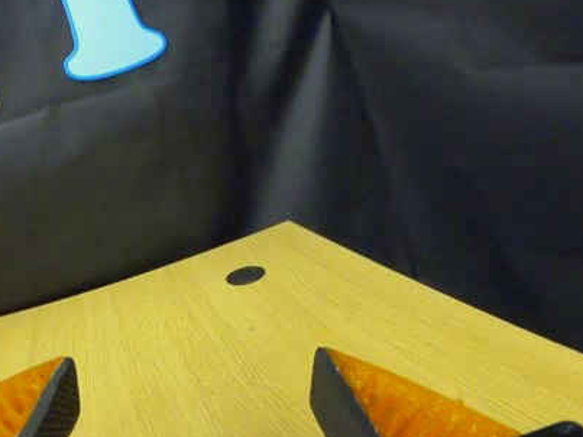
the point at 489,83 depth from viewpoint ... 58.9 centimeters
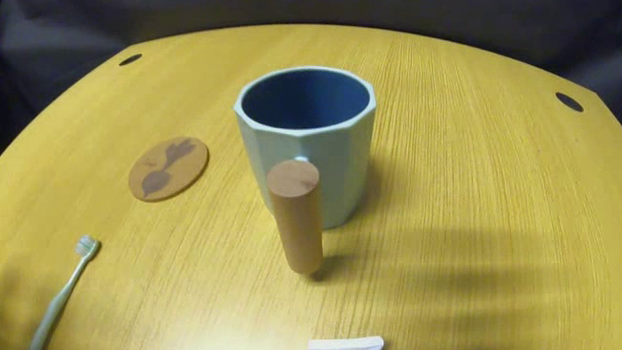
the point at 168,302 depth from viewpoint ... 17.1 centimeters
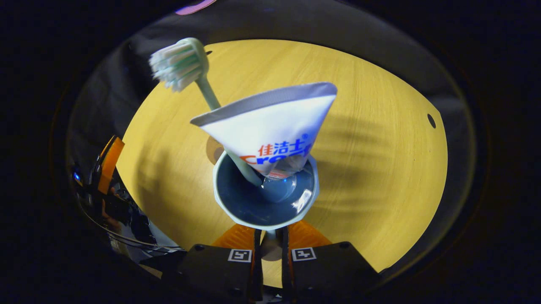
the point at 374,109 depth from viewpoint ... 19.1 centimeters
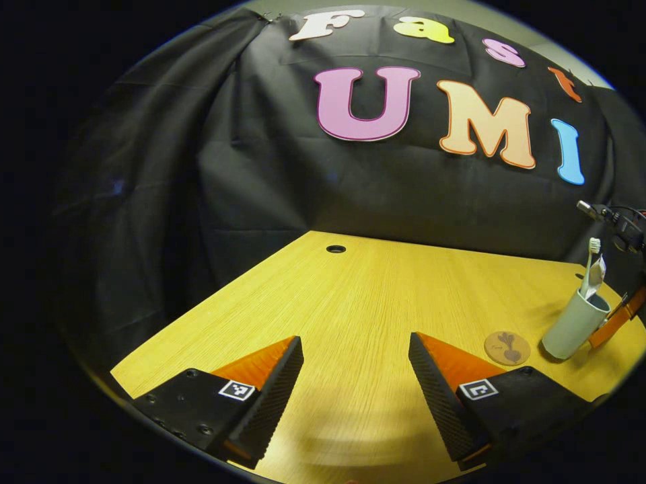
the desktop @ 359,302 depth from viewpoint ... 33.2 centimeters
